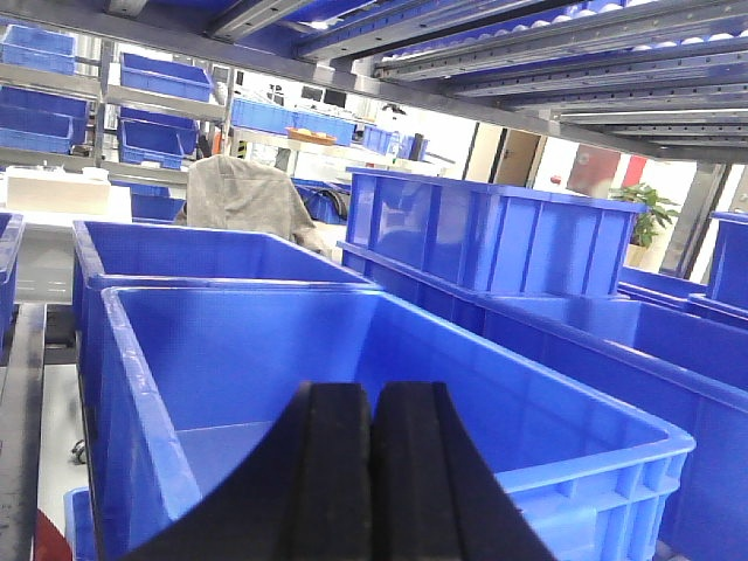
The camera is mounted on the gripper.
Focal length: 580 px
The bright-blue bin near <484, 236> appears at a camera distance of 0.833 metres.
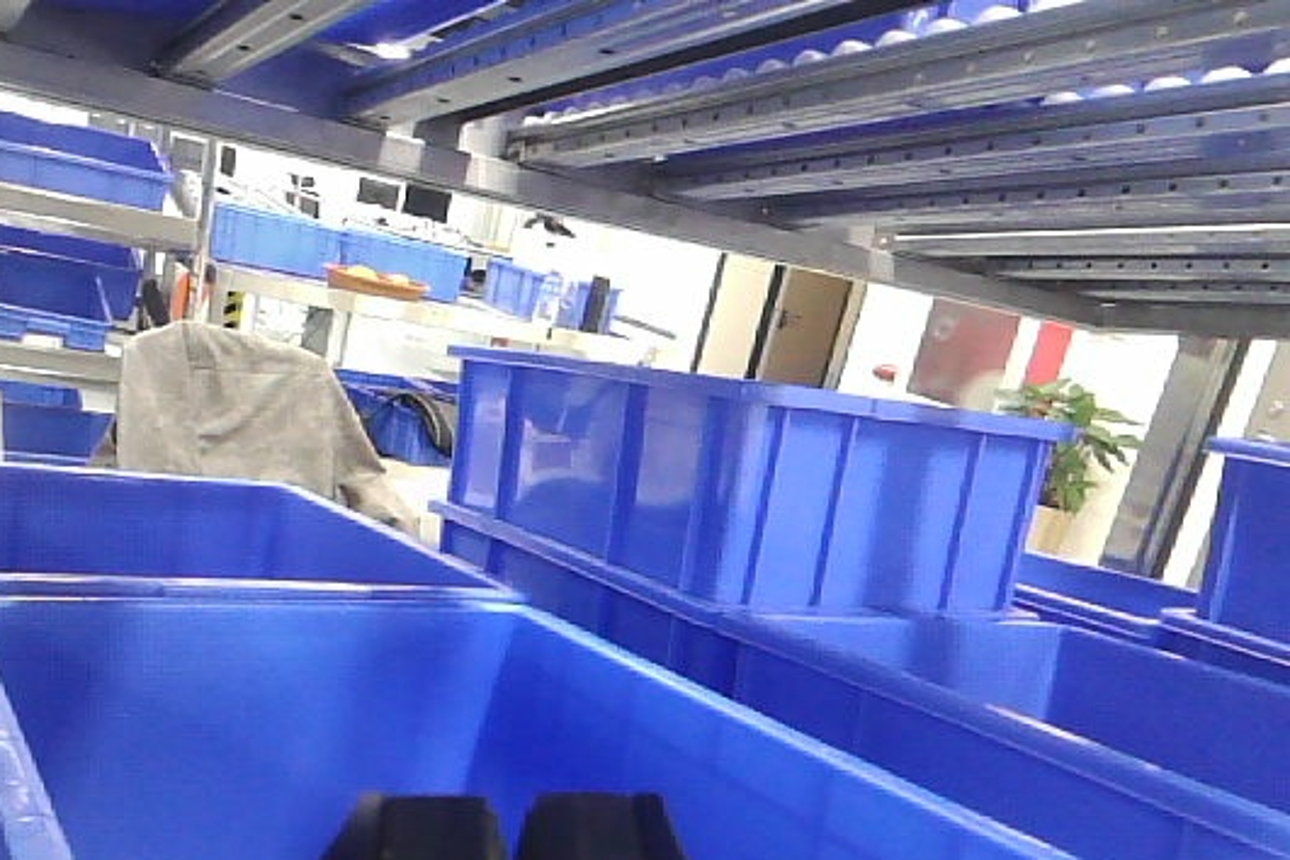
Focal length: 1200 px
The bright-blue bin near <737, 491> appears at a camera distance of 0.834 metres.
